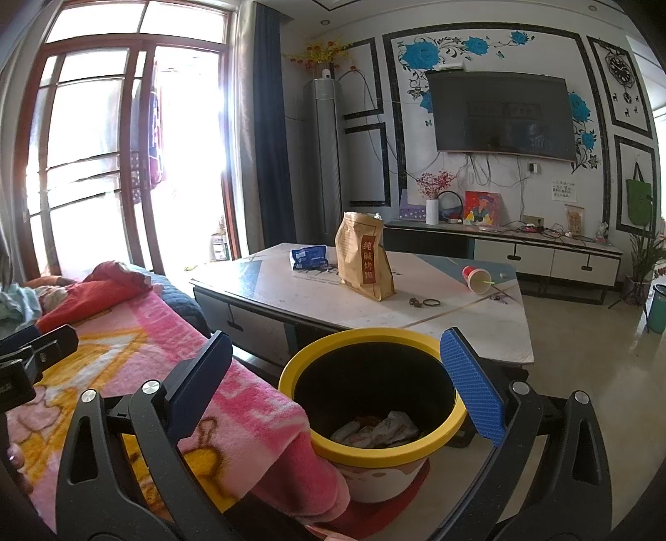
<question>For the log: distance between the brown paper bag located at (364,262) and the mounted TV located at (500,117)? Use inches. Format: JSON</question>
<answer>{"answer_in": 72.8}</answer>
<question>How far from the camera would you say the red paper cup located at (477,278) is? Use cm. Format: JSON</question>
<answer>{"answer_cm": 71.7}</answer>
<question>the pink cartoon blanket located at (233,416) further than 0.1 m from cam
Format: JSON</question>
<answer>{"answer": true}</answer>
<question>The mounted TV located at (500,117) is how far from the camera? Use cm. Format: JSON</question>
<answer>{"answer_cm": 146.4}</answer>
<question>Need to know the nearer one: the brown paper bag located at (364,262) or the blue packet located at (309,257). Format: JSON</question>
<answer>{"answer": "brown paper bag"}</answer>
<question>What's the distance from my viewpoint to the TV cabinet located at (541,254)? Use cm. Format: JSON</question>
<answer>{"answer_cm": 134.3}</answer>
